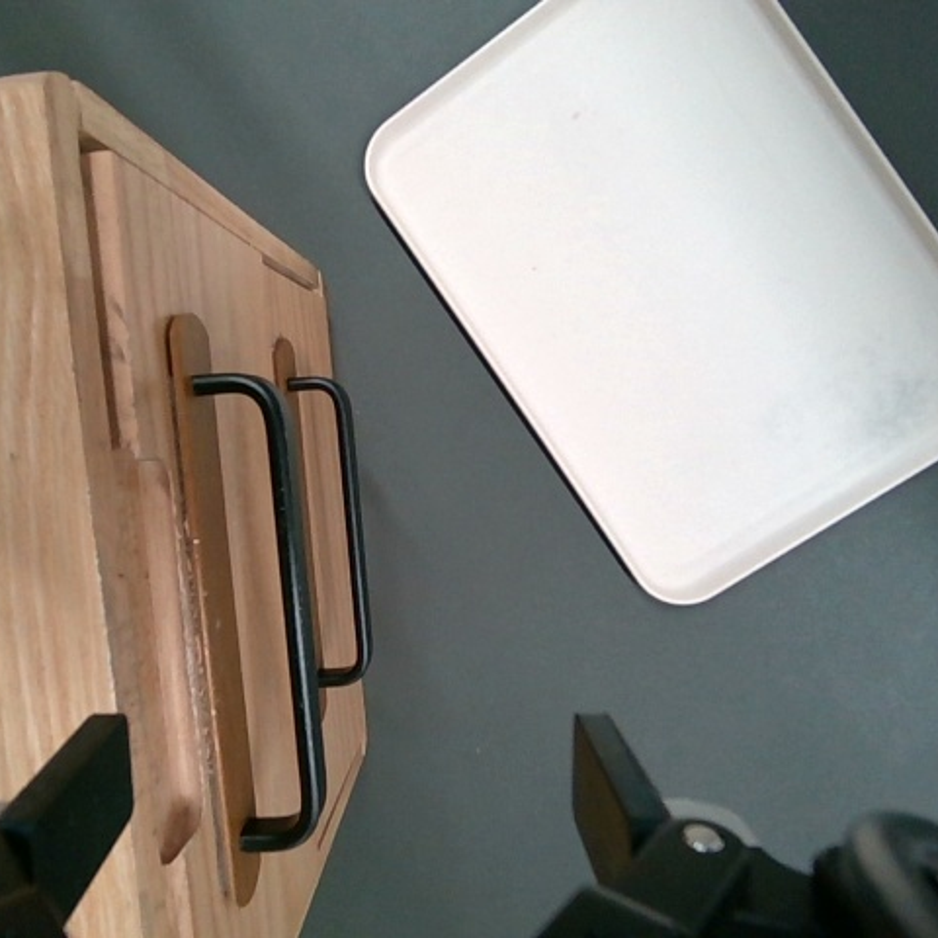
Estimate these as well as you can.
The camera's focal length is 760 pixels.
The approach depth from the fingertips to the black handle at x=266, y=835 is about 9.9 cm.
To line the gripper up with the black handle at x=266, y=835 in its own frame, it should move 3.5 cm to the left and 8.9 cm down.
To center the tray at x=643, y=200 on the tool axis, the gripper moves 17.1 cm to the right and 18.3 cm up.
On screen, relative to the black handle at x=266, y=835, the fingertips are higher.
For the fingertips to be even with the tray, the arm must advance 35.6 cm.
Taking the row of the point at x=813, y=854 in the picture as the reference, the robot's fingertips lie above it.
